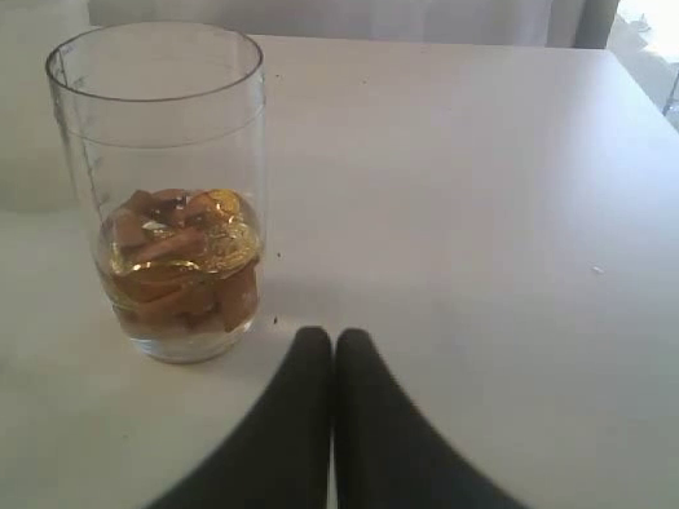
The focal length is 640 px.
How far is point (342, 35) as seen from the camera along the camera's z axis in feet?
2.53

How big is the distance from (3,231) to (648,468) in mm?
398

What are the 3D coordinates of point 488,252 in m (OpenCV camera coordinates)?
(0.098, -0.001, 0.424)

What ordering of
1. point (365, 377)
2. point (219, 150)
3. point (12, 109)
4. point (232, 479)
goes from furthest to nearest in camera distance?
point (12, 109), point (219, 150), point (365, 377), point (232, 479)

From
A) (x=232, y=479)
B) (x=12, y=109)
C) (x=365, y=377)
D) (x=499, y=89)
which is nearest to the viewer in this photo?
(x=232, y=479)

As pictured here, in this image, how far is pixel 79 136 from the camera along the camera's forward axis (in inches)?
9.58

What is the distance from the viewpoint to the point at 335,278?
1.300 feet

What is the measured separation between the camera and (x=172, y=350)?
32.3 cm

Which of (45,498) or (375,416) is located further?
(45,498)

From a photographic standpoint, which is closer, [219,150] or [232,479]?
[232,479]

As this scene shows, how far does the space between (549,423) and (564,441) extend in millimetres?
11

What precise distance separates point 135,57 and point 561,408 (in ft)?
0.88

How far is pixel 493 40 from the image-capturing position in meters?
0.80

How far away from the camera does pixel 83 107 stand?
0.23 m

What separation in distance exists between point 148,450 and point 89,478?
1.04 inches

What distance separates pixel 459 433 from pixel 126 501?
0.15 m

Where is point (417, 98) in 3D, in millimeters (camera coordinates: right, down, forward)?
(74, -149, 607)

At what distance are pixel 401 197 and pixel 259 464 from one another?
15.97 inches

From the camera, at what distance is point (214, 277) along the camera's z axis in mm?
295

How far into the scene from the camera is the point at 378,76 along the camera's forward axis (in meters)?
0.65

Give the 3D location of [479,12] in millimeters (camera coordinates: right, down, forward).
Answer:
(171, -297, 776)

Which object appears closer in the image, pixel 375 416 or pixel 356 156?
pixel 375 416

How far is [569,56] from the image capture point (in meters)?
0.71
